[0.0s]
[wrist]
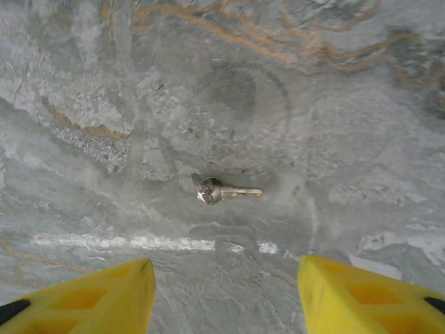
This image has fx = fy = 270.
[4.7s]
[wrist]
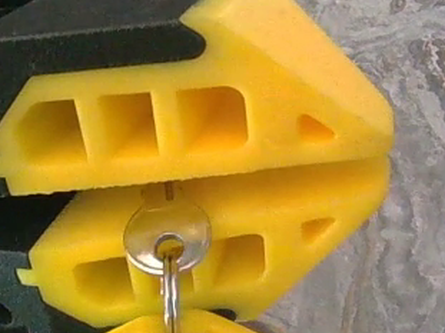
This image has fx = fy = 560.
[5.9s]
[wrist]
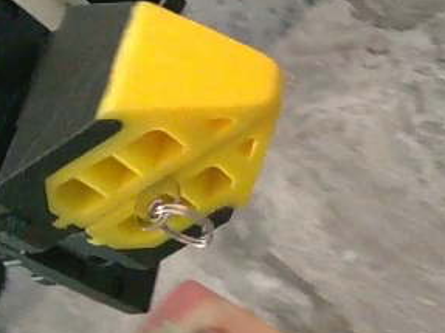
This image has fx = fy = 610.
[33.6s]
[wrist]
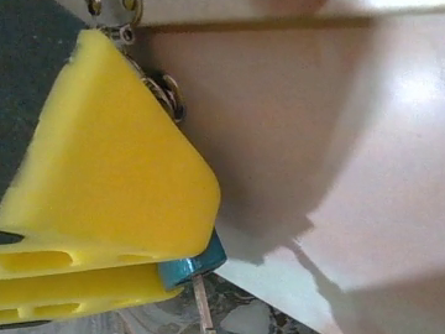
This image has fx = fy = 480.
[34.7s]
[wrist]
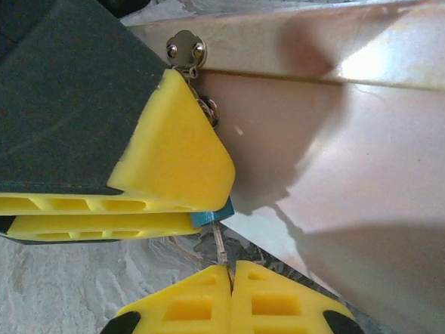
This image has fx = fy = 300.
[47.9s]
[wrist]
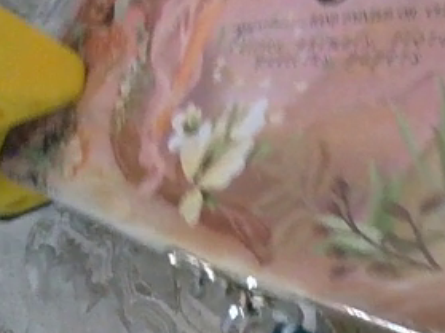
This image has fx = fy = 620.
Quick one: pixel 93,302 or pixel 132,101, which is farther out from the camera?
Pixel 93,302
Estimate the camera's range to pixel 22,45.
About 20.2 centimetres
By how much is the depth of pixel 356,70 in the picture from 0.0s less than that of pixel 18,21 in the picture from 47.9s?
8.7 centimetres
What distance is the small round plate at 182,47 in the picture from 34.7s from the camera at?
About 9.6 centimetres
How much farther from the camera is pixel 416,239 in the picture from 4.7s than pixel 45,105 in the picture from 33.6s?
25.0 centimetres
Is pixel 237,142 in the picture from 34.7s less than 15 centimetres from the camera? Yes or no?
Yes
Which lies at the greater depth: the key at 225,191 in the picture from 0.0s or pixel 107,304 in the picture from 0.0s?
The key at 225,191 in the picture from 0.0s
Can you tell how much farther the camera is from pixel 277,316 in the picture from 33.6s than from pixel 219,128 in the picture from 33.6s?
About 7.9 centimetres
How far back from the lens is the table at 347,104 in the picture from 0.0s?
About 11.9 centimetres
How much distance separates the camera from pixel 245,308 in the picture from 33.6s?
About 18.8 centimetres
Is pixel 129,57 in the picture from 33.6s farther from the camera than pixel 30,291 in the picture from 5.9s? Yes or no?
No
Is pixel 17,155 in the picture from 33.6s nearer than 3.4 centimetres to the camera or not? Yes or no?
No
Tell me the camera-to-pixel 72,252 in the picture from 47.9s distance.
About 35.0 centimetres
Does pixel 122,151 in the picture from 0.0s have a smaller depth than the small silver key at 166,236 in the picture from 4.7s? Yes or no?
No
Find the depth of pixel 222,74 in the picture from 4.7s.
About 7.9 centimetres
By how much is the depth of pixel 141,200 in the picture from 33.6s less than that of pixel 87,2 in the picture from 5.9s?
12.9 centimetres
